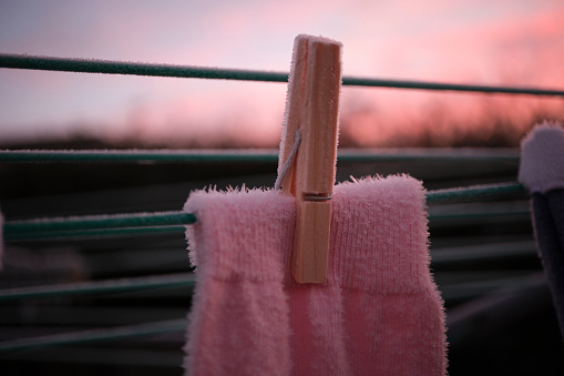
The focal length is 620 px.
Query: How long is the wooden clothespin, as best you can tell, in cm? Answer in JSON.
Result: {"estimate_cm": 7.1}
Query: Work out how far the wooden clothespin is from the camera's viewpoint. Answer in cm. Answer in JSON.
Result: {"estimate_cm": 17.8}
